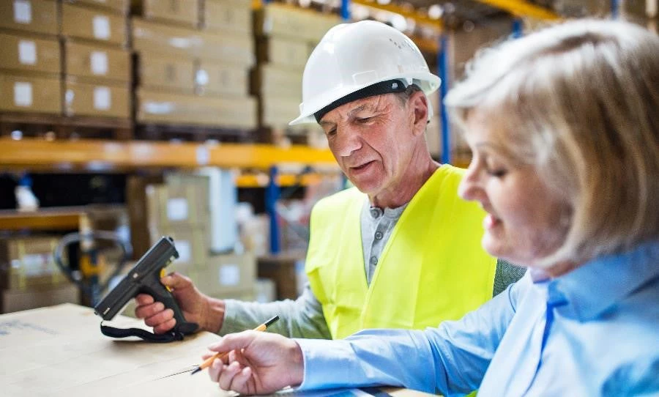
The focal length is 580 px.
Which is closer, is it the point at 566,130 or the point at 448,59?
the point at 566,130

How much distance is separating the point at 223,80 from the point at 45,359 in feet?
11.8

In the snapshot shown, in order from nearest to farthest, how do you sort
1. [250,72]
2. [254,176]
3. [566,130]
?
[566,130]
[250,72]
[254,176]

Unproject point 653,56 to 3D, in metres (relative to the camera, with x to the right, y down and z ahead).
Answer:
(0.48, -0.21, 0.85)

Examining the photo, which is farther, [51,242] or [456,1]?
[456,1]

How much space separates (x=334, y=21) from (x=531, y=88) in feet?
16.3

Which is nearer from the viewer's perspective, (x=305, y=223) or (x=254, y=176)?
(x=305, y=223)

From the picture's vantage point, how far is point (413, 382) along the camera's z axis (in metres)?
1.26

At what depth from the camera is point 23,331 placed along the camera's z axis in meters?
1.68

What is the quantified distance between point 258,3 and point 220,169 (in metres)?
1.61

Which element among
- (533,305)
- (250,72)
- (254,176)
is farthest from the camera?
(254,176)

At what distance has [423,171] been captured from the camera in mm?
1900

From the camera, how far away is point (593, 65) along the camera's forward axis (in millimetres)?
835

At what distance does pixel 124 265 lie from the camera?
4.21 meters

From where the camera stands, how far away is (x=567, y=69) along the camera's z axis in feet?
2.77

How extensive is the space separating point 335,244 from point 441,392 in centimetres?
71

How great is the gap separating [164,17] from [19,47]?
3.62 feet

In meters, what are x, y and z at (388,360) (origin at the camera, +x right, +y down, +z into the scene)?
(0.13, 0.35, 1.24)

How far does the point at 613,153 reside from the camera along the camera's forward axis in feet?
2.63

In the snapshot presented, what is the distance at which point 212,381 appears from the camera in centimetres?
118

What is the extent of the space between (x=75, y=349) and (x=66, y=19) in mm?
3001

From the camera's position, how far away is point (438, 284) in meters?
1.65

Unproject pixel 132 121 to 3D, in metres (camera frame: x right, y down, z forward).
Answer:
(-1.46, -0.57, 4.28)
